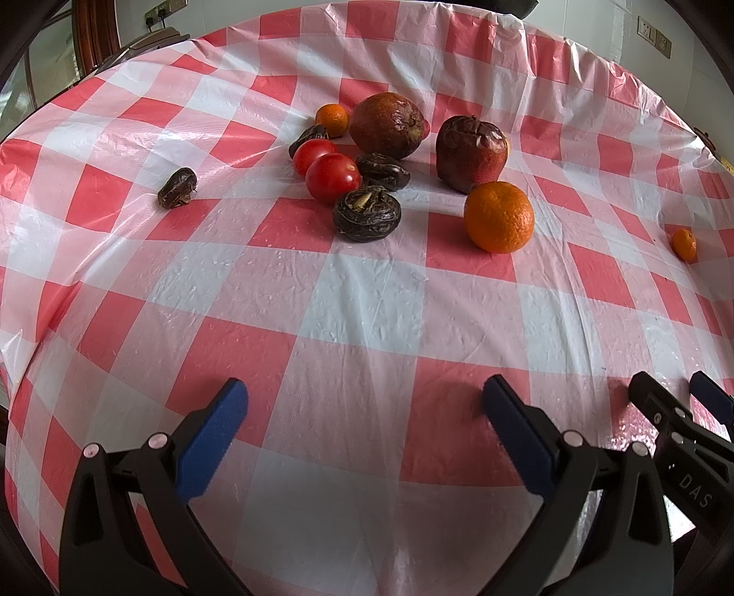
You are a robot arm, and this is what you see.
Q1. the depth at the red-and-white checked tablecloth located at <367, 312>?
A1. ~14.0 centimeters

Q2. From the camera's point of view, is the spot at pixel <441, 371> or the spot at pixel <382, 189> farther away?
A2. the spot at pixel <382, 189>

Q3. The spot at pixel <392, 436> nearer to the lens than the spot at pixel <283, 213>?
A3. yes

Q4. does the spot at pixel <243, 234> exceed 40 centimeters in distance from the camera
A4. no

Q5. At what distance from the camera does the spot at pixel <486, 251> appear?
A5. ~16.6 centimeters

Q6. For this image, determine the depth of the spot at pixel <366, 242>.
A6. ~16.9 centimeters

Q7. Next, the distance between the spot at pixel <382, 189> and the red-and-white checked tablecloth located at <367, 312>.
A7. ~7.9 centimeters

